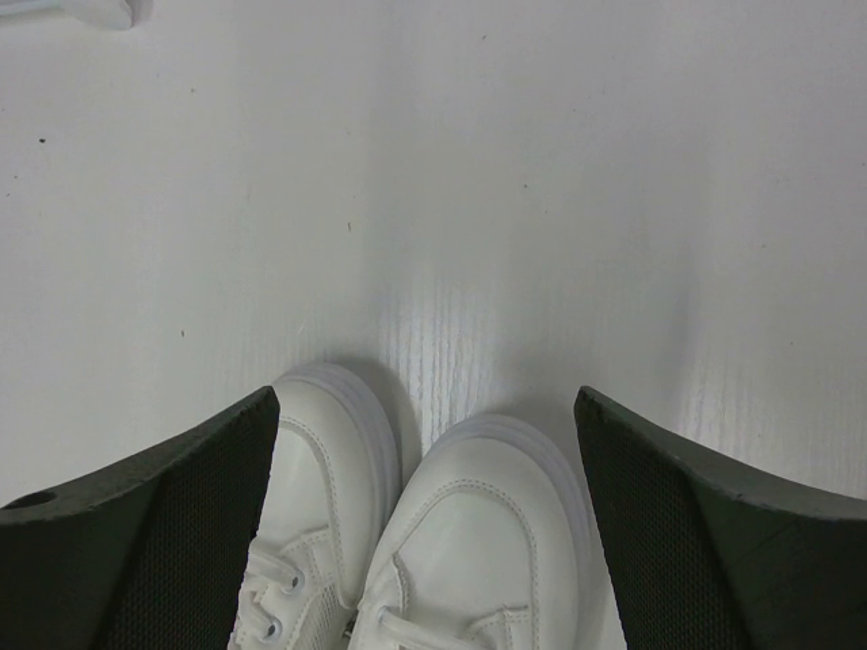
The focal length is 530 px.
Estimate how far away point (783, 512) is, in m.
0.064
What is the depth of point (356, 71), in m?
0.261
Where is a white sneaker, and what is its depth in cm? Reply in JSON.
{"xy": [480, 561], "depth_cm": 19.2}
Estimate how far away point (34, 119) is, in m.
0.342
